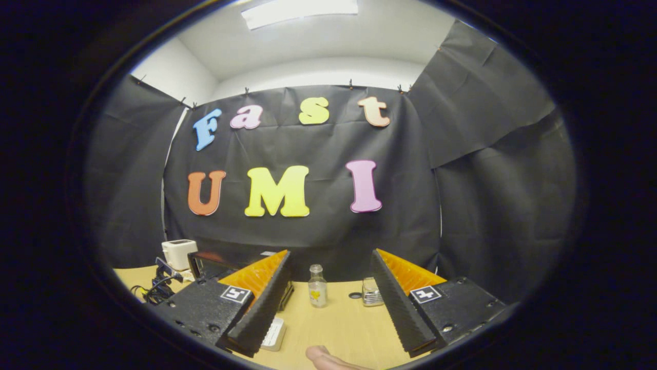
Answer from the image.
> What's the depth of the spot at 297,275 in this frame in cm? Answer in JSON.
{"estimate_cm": 74.2}
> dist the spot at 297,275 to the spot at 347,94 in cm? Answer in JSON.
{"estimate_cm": 135.7}
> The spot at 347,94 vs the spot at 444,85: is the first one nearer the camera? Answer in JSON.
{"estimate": false}
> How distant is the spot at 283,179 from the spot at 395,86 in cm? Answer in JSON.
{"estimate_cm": 124.6}
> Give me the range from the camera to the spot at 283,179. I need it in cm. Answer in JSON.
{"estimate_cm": 86.8}
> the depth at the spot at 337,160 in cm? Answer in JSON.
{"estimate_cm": 88.2}
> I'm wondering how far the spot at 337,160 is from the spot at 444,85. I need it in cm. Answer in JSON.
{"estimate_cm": 83.9}
